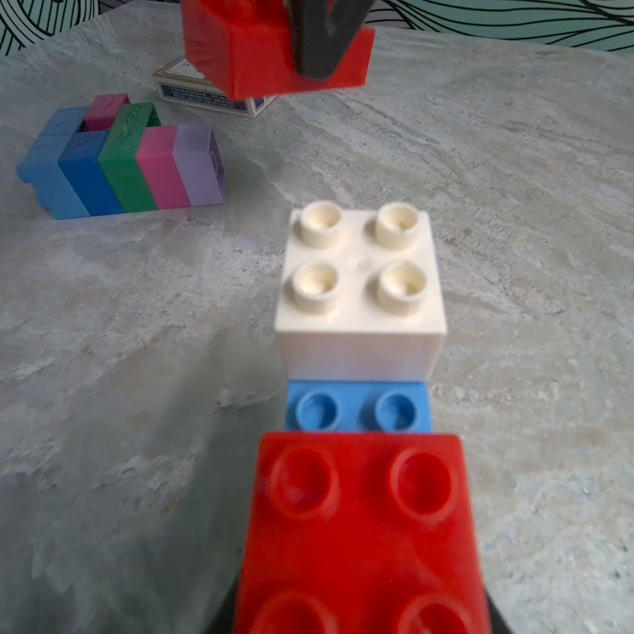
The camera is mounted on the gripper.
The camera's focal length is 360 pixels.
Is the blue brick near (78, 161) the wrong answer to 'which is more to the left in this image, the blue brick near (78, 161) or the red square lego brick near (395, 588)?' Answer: No
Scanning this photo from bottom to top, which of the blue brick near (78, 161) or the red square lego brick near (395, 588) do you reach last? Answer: The blue brick
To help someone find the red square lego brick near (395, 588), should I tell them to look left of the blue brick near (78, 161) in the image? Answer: No
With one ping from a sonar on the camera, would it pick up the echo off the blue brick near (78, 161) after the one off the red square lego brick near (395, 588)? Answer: Yes
